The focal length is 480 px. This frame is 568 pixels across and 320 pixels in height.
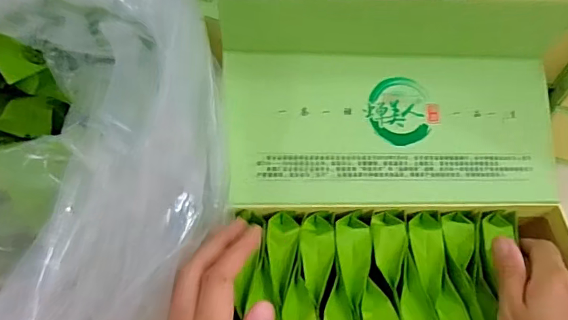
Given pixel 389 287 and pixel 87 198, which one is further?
pixel 389 287

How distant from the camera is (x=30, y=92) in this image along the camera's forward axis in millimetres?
387

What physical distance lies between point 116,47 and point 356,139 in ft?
0.600

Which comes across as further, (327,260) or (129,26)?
(327,260)

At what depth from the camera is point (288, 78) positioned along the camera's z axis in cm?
36.8

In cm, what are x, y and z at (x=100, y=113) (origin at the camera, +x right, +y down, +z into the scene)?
(-11.0, -2.8, 28.8)

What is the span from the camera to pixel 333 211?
36.0 cm

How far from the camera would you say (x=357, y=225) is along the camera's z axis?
1.156 feet

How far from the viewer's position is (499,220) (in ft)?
1.188

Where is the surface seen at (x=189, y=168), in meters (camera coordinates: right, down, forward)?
(-0.054, 0.005, 0.276)

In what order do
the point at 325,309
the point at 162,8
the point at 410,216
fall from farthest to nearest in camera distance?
the point at 410,216 > the point at 325,309 > the point at 162,8

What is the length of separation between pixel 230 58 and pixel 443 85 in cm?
16.9

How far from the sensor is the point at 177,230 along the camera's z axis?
0.899 feet

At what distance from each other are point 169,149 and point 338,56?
166 millimetres

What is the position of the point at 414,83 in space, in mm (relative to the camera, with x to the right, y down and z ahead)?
(104, -61, 372)

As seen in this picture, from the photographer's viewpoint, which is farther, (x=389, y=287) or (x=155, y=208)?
(x=389, y=287)

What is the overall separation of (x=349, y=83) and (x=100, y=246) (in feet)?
0.706

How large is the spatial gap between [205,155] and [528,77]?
26.4 cm

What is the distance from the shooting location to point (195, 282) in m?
0.275

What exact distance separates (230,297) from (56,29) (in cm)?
18.9

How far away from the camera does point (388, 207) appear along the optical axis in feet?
1.181

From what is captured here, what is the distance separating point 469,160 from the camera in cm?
36.6

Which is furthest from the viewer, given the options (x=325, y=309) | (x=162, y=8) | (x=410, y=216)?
(x=410, y=216)
